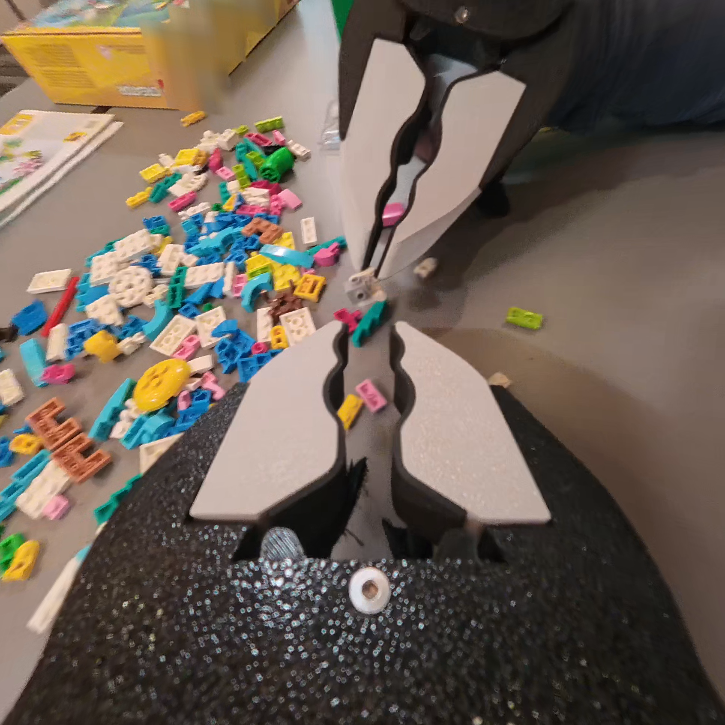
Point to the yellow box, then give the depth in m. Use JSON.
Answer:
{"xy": [88, 60], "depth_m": 0.320}

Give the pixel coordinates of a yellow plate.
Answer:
(349, 410)

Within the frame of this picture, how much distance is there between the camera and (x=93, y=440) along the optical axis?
7.09 inches

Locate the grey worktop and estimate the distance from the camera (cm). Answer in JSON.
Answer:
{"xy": [622, 251], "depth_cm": 19.6}

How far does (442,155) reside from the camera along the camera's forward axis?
14.0cm

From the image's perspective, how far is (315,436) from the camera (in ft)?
0.261

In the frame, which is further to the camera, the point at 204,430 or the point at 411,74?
the point at 411,74

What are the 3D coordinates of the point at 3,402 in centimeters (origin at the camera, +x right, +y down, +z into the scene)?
(-19.7, 2.2, 19.2)

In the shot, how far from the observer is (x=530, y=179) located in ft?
0.763

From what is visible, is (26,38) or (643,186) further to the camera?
(26,38)

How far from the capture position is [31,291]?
233 millimetres

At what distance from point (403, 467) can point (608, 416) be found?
13.2 cm

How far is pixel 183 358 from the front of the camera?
7.60 inches

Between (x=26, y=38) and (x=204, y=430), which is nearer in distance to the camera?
(x=204, y=430)

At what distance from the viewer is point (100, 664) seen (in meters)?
0.045

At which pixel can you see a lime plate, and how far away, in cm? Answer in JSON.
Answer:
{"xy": [524, 318], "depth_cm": 17.8}

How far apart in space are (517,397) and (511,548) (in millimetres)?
117

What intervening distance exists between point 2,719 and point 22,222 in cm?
32.0

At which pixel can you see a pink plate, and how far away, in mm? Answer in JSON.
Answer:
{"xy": [370, 394], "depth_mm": 169}

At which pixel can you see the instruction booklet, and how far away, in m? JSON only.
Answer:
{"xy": [12, 171], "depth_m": 0.310}

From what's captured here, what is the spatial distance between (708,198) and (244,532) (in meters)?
0.303

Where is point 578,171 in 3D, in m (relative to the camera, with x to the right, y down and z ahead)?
(0.148, -0.132, 0.230)

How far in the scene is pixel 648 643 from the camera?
1.92 inches
